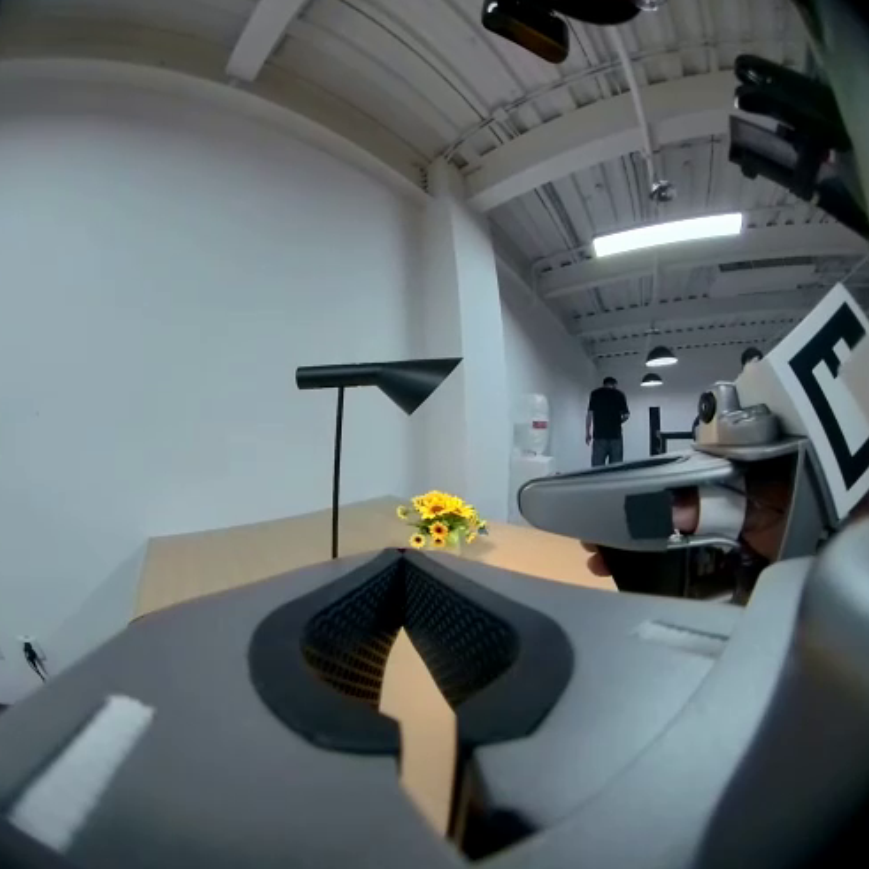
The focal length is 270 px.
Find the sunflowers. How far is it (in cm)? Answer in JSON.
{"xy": [439, 519], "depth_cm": 56.1}
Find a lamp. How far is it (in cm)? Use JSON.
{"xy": [365, 377], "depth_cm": 48.1}
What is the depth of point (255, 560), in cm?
59.2
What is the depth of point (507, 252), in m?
2.217
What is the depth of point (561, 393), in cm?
312.2
